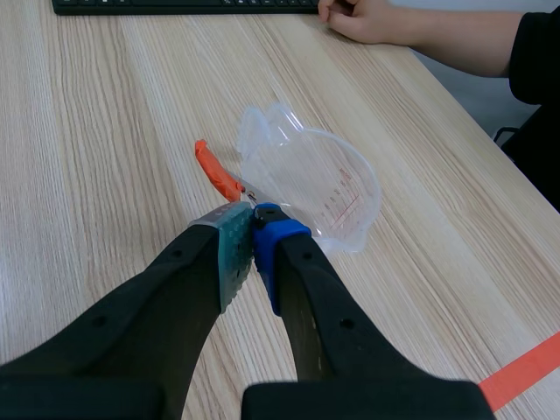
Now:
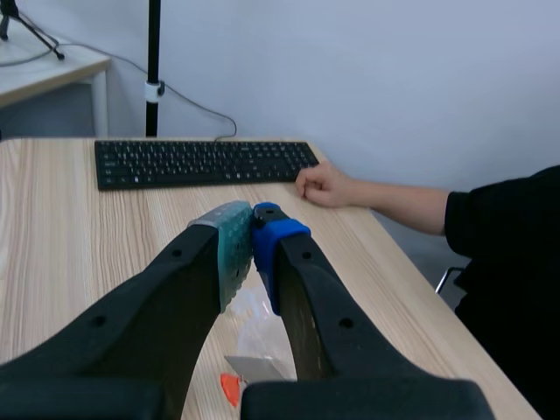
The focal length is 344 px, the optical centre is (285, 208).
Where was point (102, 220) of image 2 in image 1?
[64, 50]
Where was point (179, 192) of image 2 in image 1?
[164, 19]
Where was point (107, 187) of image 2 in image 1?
[66, 10]
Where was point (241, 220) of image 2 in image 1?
on the gripper
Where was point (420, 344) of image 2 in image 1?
[475, 197]
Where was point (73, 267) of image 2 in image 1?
[28, 102]
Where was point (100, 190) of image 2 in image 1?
[57, 13]
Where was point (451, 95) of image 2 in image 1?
out of view
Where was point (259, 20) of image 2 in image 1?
out of view
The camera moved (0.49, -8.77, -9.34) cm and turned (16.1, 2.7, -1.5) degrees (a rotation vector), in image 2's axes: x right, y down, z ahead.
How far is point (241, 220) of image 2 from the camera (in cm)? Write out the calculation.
Same point in image 1: it moves with the camera, so can't triangulate
Depth by eye ≈ 11.8 cm
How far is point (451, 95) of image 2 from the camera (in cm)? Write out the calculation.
Same point in image 1: out of view, so can't triangulate
Depth by eye ≈ 67.2 cm
